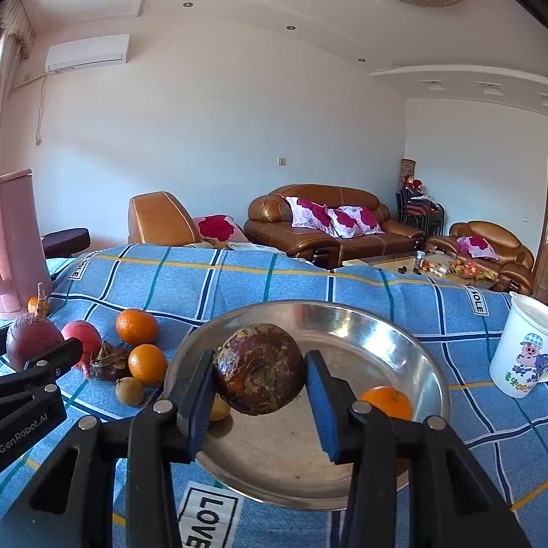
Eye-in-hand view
If the small brown fruit at (129, 391) were shoved sideways into the small yellow fruit at (220, 411), which side of the small brown fruit at (129, 391) would take the hit, left or right, as the camera sees it?
Right.
Using a heat-style depth colormap where near is light and far is dark, would the small brown fruit at (129, 391) or the dark brown round fruit at (259, 369) be the darker patch? Answer the small brown fruit at (129, 391) or the dark brown round fruit at (259, 369).
The small brown fruit.
If a reach ended at the small brown fruit at (129, 391) instead of the dark brown round fruit at (259, 369), which way must the arm go to fix it, left or right?
Right.
With pixel columns counted from the left edge, is the steel bowl at (417, 350)'s column minus the centre column positive or negative?
Positive.
